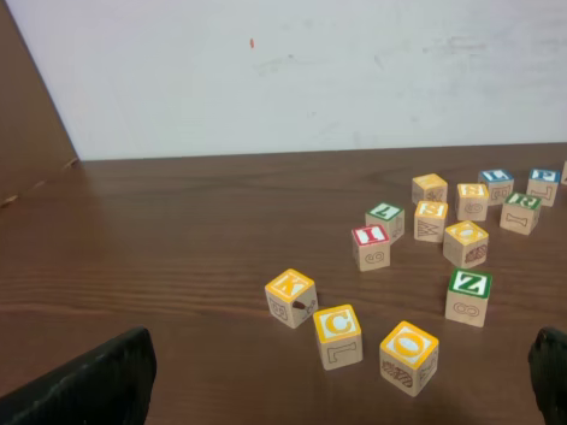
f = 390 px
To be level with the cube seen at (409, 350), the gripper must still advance 11.8cm.
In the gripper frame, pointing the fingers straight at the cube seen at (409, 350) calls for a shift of 4.7cm to the right and 11.9cm down.
